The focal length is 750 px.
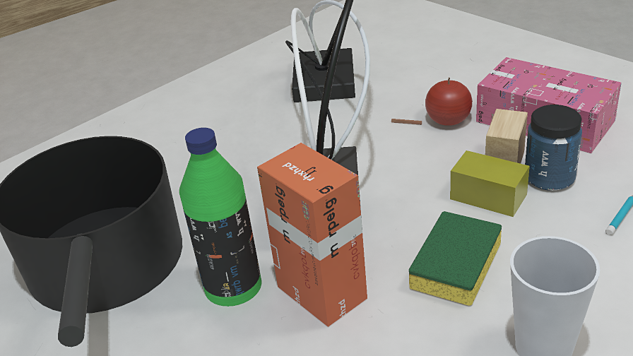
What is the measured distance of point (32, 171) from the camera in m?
0.926

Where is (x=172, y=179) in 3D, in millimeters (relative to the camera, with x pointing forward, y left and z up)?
(1057, 204, -2)

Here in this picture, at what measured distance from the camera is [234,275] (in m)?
0.818

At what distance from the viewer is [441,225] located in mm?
876

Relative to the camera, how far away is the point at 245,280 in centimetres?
83.1

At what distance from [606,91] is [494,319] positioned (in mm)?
406

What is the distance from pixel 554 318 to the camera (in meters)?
0.680

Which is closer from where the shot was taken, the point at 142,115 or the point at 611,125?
the point at 611,125

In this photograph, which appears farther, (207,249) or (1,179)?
(1,179)

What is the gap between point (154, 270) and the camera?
0.869 meters

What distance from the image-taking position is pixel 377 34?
1.369 m

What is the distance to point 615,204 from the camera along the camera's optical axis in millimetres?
923

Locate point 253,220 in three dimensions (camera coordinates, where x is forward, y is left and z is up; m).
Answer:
(0.964, 0.081, -0.055)

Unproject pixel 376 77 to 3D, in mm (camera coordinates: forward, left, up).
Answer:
(1239, -99, 167)

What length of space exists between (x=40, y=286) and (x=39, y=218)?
0.134 metres

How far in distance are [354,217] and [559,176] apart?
0.324 meters

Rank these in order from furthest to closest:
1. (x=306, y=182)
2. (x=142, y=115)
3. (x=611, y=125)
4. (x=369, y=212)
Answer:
(x=142, y=115) > (x=611, y=125) > (x=369, y=212) > (x=306, y=182)

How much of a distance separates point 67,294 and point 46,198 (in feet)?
0.986

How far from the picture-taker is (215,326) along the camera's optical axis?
821mm

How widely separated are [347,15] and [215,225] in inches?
11.50

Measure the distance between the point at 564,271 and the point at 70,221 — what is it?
62.7cm

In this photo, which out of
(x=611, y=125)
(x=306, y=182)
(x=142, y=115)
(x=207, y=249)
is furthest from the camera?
(x=142, y=115)
